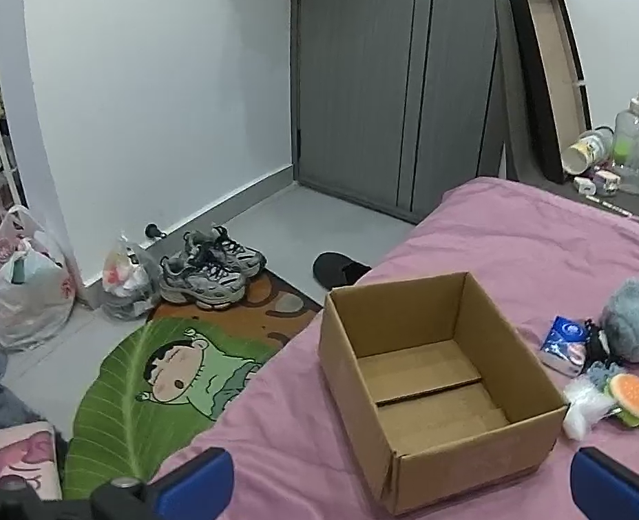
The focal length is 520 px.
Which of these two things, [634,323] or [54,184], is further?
[54,184]

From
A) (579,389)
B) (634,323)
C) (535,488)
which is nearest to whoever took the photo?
(535,488)

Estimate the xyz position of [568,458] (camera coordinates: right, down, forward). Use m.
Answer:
(0.237, 0.188, 0.425)

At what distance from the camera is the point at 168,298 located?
1383 mm

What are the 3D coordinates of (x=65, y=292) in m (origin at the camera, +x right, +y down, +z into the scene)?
(-0.715, 0.068, 1.312)

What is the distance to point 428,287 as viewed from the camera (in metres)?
0.531

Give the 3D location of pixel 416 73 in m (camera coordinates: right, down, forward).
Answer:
(0.278, -0.581, 1.493)

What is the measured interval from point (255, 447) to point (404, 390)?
164 millimetres

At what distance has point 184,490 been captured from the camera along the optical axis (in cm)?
10.7

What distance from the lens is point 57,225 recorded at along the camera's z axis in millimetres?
1292

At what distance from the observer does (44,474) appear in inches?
33.56

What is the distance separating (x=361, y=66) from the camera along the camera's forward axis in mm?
1604

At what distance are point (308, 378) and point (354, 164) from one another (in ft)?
4.488

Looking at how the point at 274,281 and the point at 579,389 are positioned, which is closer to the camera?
the point at 579,389

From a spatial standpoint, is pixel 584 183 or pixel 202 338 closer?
pixel 584 183

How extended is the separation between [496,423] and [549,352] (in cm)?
11.8

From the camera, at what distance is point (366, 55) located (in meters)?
1.573

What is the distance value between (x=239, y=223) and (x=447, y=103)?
79.5cm

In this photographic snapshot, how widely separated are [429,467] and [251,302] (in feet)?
3.522

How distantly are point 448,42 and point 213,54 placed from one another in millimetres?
700

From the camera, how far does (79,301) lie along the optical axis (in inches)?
55.68

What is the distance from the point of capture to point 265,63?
1669mm

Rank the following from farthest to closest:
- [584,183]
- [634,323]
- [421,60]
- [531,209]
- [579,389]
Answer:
1. [421,60]
2. [584,183]
3. [531,209]
4. [634,323]
5. [579,389]
